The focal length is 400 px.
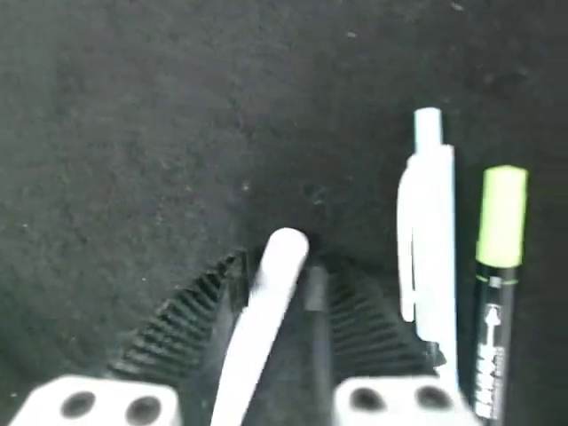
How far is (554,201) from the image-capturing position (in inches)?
4.19

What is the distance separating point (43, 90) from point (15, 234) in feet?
0.160

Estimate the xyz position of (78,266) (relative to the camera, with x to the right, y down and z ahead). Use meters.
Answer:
(-0.065, 0.019, 0.131)

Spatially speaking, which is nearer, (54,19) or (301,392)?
(54,19)

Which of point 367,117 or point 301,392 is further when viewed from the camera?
point 301,392

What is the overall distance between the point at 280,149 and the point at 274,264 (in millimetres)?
34

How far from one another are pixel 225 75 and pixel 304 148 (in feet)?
0.094

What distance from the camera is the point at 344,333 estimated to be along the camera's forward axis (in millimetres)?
95

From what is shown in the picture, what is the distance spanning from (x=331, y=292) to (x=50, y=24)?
105 millimetres

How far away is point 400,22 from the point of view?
3.85 inches

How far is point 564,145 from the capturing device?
102mm

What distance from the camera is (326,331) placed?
0.097 meters

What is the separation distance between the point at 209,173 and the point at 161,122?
0.019m

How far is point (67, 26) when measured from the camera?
0.108m

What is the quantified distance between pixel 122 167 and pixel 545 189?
0.117 meters

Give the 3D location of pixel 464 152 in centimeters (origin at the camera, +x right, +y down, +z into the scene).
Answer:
(4.9, -1.5, 10.6)

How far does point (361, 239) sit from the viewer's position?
11.7 centimetres

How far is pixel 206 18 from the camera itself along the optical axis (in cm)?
10.3

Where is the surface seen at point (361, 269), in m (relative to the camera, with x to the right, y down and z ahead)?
(0.025, 0.018, 0.119)

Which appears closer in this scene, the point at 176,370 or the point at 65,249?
the point at 176,370

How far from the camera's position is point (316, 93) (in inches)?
4.15
